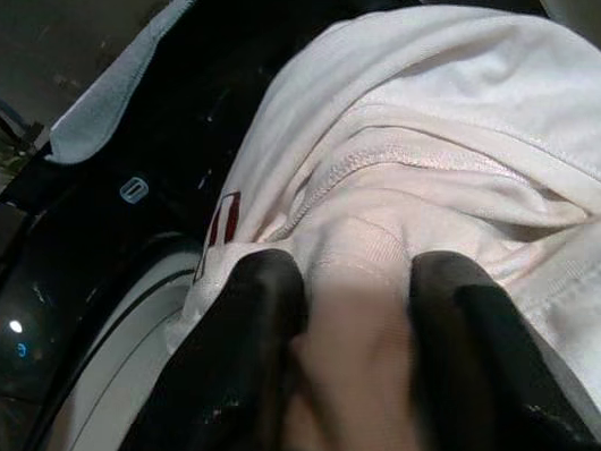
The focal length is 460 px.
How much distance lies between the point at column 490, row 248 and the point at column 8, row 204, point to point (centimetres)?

approximately 37.4 centimetres

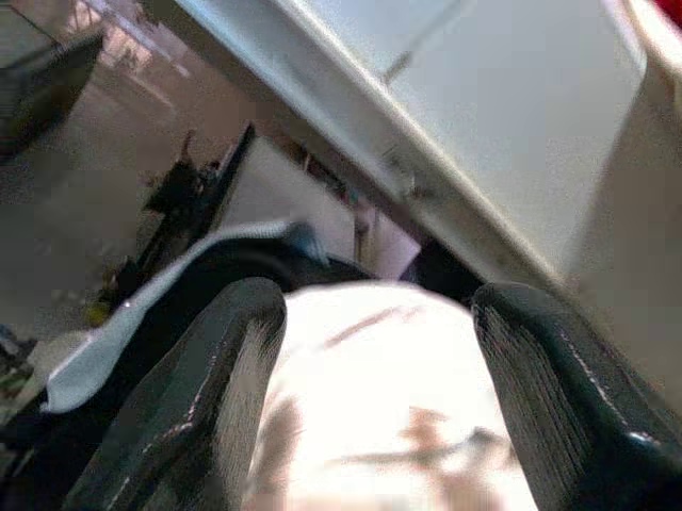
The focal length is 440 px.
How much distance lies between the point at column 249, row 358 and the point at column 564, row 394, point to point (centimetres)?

approximately 5.0 centimetres

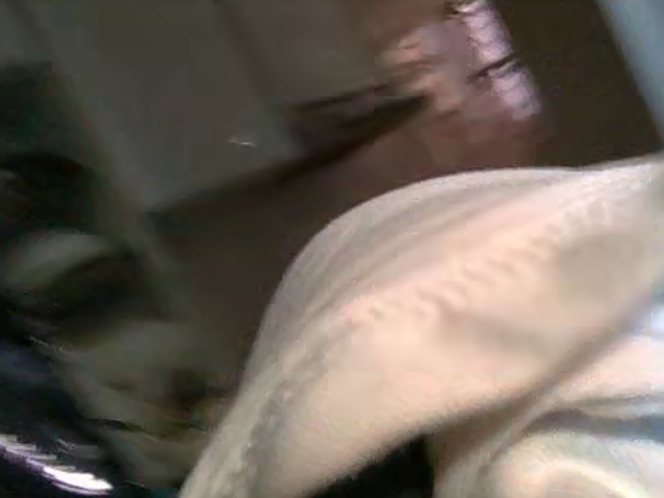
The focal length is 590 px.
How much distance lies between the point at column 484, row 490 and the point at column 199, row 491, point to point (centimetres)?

approximately 3.4 centimetres

